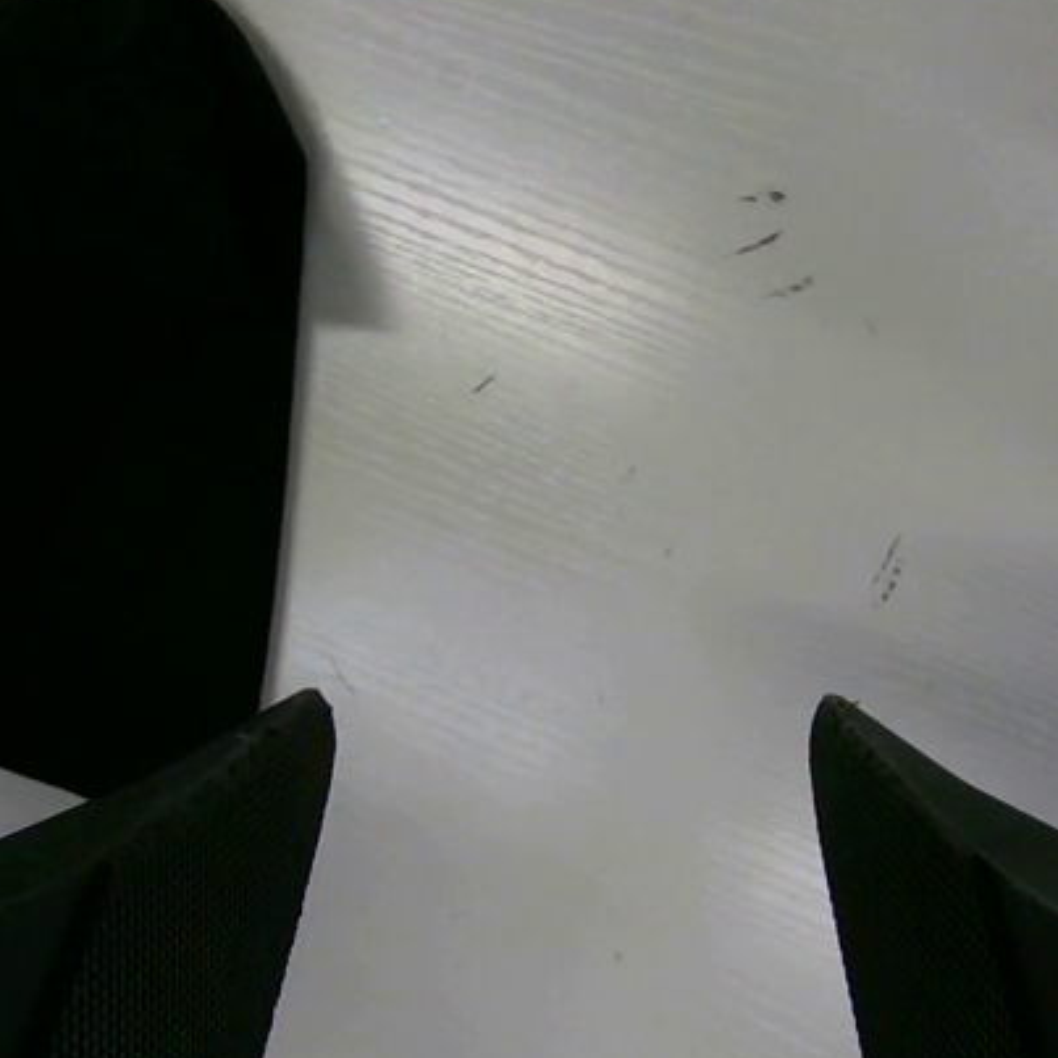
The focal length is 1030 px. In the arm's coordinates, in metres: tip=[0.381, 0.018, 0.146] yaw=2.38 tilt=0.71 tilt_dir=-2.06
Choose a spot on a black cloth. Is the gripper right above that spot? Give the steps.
Black cloth: at (27, 224)
Spot straight below the gripper: (703, 565)
Offset right in the image ≈ -0.200 m
Offset up in the image ≈ 0.094 m
Image right, in the arm's axes = (cos(yaw), sin(yaw)) = (cos(2.38), sin(2.38)) = (-0.724, 0.690)
Image up, in the arm's axes = (-sin(yaw), cos(yaw)) = (-0.690, -0.724)
Move = offset right · image right + offset up · image up = -0.200 · (-0.724, 0.690) + 0.094 · (-0.690, -0.724) = (0.080, -0.206) m
New position = tip + move = (0.381, 0.018) + (0.080, -0.206) = (0.461, -0.188) m
Length of the move = √(0.080² + (-0.206)²) = 0.221 m
Lined up (within 0.02 m)? 0.221 ≥ 0.02, so no
